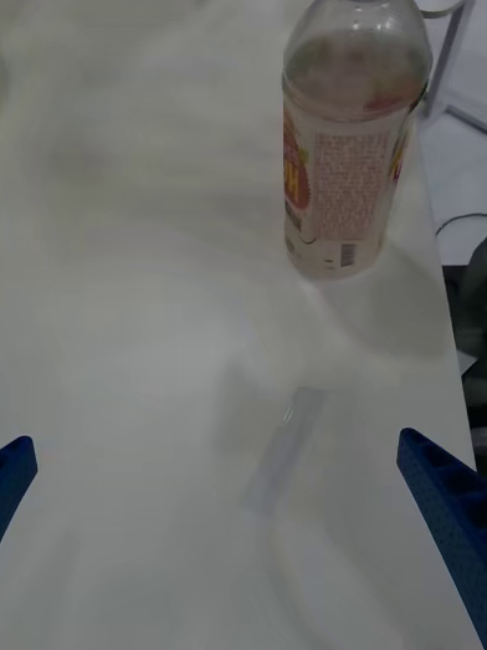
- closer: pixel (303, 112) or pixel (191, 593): Pixel (303, 112).
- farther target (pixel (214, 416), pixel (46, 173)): Pixel (46, 173).
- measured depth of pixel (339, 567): 26.9cm.
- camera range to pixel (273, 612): 26.4cm.
